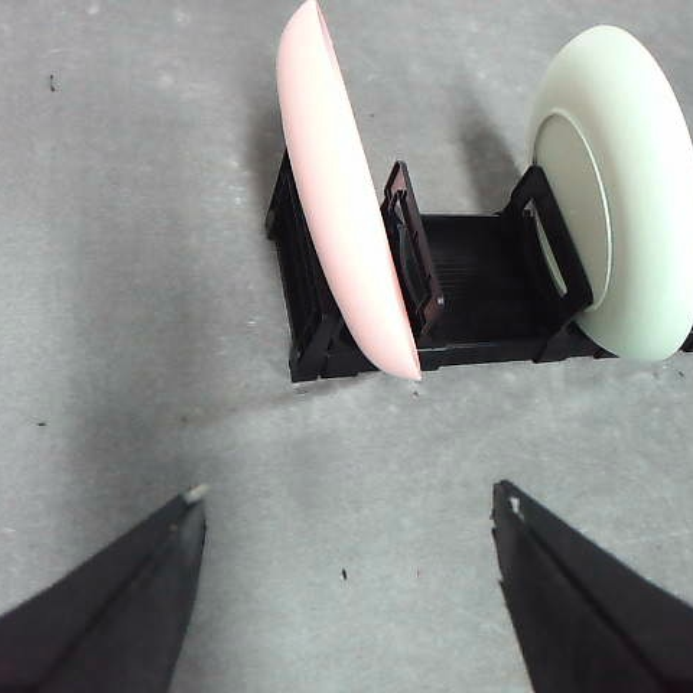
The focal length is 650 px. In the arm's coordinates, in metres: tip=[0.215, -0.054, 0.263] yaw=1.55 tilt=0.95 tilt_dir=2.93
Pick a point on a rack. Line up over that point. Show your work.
Rack: at (455, 295)
Going straight down, the gripper lands at: (234, 667)
Gap right in the picture ~ 0.130 m
Gap up in the picture ~ 0.232 m
Picture right, in the arm's axes = (cos(yaw), sin(yaw)) = (cos(1.55), sin(1.55)) = (0.021, 1.000)
Picture up, in the arm's axes = (-sin(yaw), cos(yaw)) = (-1.000, 0.021)
Move = gap right * picture right + gap up * picture up = 0.130 * (0.021, 1.000) + 0.232 * (-1.000, 0.021) = (-0.229, 0.135) m
New position = tip + move = (0.215, -0.054) + (-0.229, 0.135) = (-0.014, 0.081) m
Distance to move = sqrt((-0.229)**2 + 0.135**2) = 0.266 m
Lined up before the move (within 0.02 m)? 0.266 >= 0.02, so no
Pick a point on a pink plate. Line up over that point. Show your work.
Pink plate: at (340, 188)
Going straight down, the gripper lands at: (234, 667)
Gap right in the picture ~ 0.014 m
Gap up in the picture ~ 0.159 m
Picture right, in the arm's axes = (cos(yaw), sin(yaw)) = (cos(1.55), sin(1.55)) = (0.021, 1.000)
Picture up, in the arm's axes = (-sin(yaw), cos(yaw)) = (-1.000, 0.021)
Move = gap right * picture right + gap up * picture up = 0.014 * (0.021, 1.000) + 0.159 * (-1.000, 0.021) = (-0.159, 0.017) m
New position = tip + move = (0.215, -0.054) + (-0.159, 0.017) = (0.056, -0.037) m
Distance to move = sqrt((-0.159)**2 + 0.017**2) = 0.160 m
Lined up before the move (within 0.02 m)? 0.160 >= 0.02, so no
